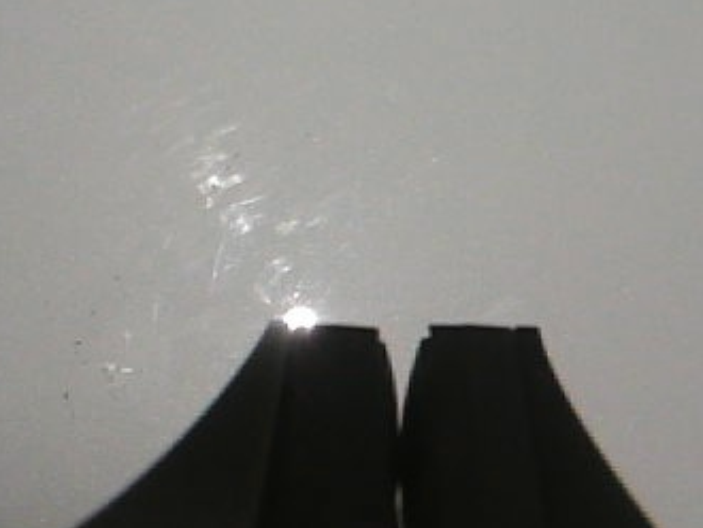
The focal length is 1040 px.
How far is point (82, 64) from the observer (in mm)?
473

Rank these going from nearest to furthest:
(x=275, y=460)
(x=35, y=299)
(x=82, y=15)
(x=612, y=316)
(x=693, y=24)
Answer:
(x=275, y=460) → (x=612, y=316) → (x=35, y=299) → (x=693, y=24) → (x=82, y=15)

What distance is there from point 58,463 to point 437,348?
0.287 m

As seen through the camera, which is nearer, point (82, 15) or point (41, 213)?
point (41, 213)

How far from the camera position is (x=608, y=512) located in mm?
86

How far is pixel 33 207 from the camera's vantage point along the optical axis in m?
0.431

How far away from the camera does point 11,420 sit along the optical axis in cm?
38.1

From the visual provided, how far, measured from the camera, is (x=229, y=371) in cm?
38.3

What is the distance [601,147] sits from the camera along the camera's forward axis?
0.423m

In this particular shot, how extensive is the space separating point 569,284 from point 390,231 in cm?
7.2

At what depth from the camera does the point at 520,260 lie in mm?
397

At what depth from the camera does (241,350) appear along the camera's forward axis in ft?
1.270

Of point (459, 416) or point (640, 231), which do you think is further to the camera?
point (640, 231)

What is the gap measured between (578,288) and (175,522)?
1.056 ft

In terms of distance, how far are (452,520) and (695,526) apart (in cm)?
28.1

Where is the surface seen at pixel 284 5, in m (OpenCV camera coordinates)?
(-0.032, -0.121, 0.484)

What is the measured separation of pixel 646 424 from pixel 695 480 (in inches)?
0.91

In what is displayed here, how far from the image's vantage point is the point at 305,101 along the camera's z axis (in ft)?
1.476

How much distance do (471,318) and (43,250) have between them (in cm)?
17.0

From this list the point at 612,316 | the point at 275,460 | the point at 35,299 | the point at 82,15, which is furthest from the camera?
the point at 82,15

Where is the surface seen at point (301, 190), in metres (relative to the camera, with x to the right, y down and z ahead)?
(-0.020, -0.030, 0.424)

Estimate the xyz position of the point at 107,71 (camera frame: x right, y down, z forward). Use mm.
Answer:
(-109, -87, 469)

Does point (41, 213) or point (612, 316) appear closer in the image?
point (612, 316)
